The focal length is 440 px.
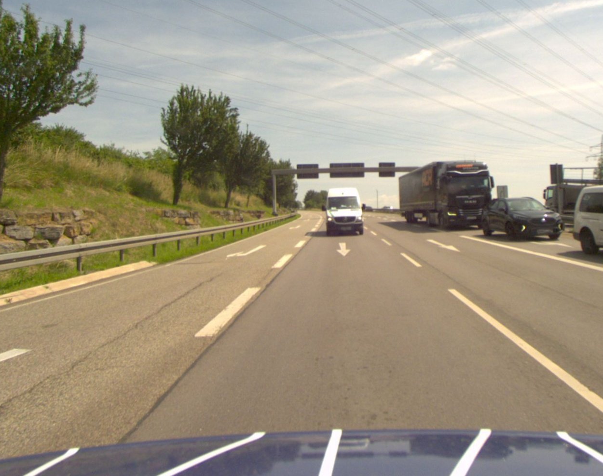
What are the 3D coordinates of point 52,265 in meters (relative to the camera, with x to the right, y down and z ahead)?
(-5.35, 0.56, 10.15)

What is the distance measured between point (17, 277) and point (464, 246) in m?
13.3

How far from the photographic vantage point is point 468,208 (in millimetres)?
22827

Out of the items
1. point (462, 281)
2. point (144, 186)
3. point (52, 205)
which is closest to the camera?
point (462, 281)

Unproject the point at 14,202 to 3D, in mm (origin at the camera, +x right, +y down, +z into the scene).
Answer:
(-8372, -1097, 13740)

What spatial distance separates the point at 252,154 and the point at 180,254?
2082 cm

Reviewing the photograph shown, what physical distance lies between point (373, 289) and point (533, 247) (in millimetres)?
8332

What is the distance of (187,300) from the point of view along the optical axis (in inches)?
338

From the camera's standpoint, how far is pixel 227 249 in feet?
61.6

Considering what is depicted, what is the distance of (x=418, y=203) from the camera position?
30534 millimetres

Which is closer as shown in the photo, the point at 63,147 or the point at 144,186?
the point at 63,147

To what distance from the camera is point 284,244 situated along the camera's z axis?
20358 millimetres

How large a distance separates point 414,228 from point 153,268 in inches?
691

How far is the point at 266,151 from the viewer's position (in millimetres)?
35966

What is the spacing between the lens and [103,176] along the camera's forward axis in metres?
20.3

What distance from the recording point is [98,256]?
38.7 ft

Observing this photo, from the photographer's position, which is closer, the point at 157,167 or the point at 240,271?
the point at 240,271

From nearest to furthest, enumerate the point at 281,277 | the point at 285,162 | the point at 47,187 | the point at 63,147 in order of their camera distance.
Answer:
the point at 281,277 < the point at 47,187 < the point at 63,147 < the point at 285,162

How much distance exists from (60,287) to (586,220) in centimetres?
1286

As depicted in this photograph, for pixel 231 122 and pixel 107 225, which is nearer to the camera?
pixel 107 225

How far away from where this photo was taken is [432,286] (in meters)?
8.58

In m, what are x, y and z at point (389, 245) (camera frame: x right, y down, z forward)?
(3.51, 0.29, 16.93)

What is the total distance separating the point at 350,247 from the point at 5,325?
1153 cm
